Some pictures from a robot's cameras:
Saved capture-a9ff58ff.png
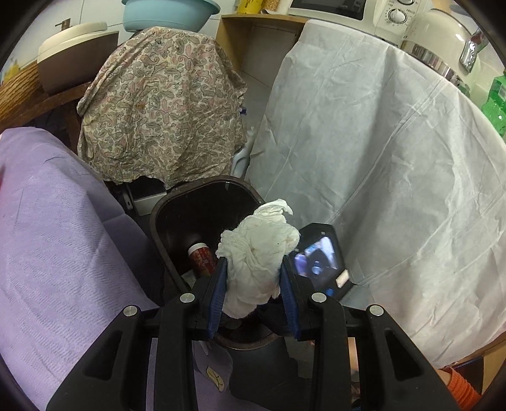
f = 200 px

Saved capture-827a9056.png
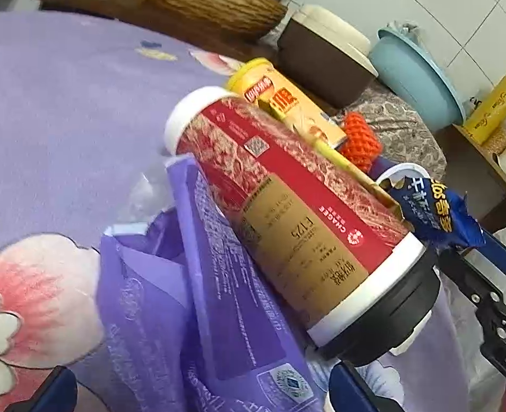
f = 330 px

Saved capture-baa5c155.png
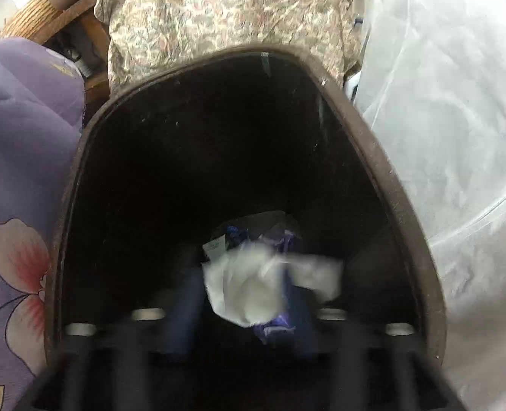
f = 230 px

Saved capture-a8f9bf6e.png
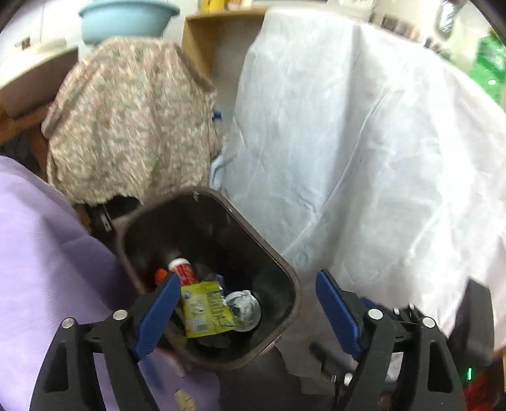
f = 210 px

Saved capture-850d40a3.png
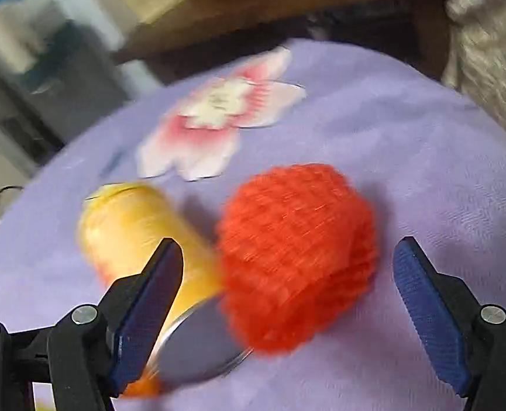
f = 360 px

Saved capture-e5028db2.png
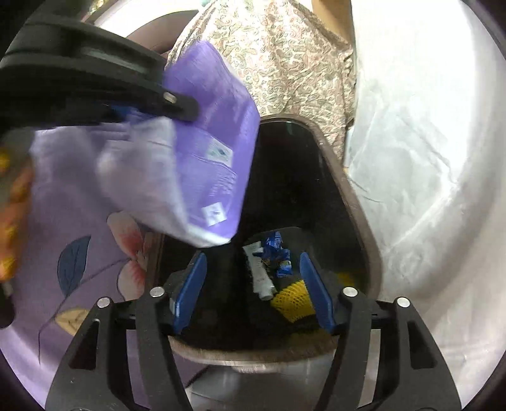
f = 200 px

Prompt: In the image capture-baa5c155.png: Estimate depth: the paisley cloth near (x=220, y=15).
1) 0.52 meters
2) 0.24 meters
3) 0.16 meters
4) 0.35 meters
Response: 4

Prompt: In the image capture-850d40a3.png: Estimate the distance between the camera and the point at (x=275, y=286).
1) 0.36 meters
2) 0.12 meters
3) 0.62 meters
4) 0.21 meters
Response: 2

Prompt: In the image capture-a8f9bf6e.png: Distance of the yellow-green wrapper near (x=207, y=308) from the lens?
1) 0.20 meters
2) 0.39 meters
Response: 2

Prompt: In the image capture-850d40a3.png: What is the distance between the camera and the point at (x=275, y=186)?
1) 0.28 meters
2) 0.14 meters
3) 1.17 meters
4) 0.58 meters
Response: 2

